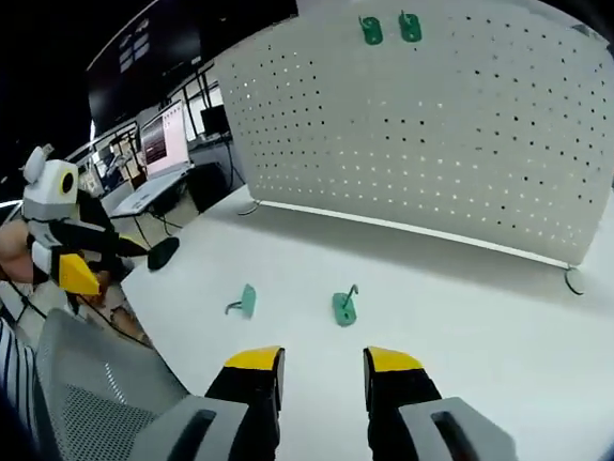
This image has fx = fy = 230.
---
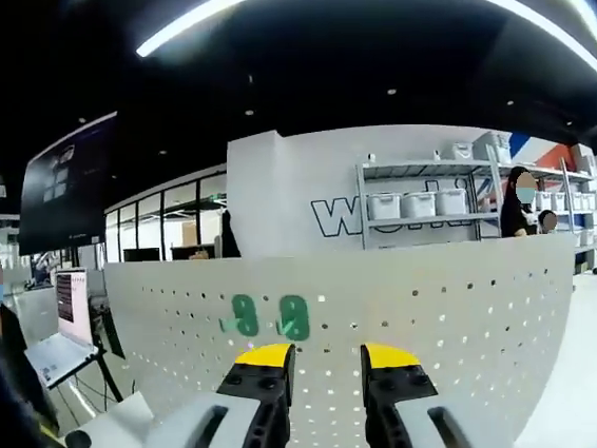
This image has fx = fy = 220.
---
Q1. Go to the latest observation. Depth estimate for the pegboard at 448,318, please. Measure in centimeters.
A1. around 14.5 centimeters

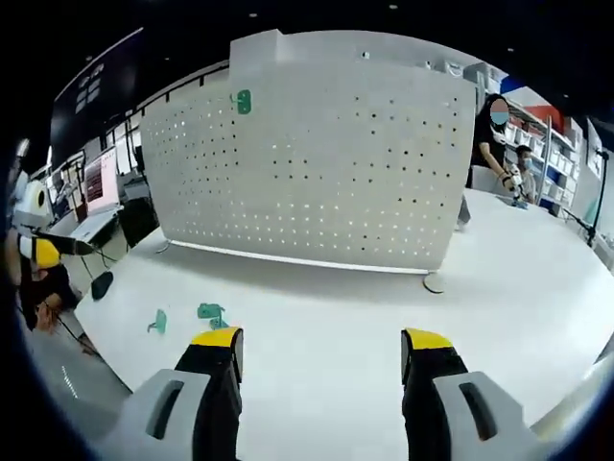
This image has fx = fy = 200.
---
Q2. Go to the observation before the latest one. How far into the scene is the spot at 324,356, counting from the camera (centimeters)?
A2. around 17.5 centimeters

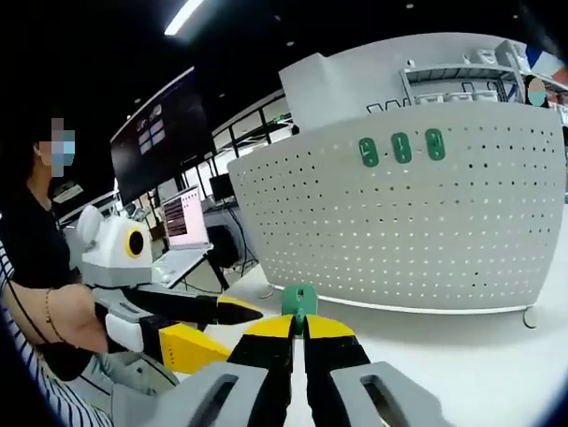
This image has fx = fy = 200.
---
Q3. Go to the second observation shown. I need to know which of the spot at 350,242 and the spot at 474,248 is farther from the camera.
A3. the spot at 350,242

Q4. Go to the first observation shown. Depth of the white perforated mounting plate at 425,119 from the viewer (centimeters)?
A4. around 23.9 centimeters

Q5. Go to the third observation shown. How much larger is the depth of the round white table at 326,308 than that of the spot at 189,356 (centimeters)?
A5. around 24.9 centimeters

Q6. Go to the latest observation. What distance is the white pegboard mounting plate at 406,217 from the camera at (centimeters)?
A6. around 26.4 centimeters

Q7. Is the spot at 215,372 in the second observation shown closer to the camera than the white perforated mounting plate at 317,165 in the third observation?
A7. yes

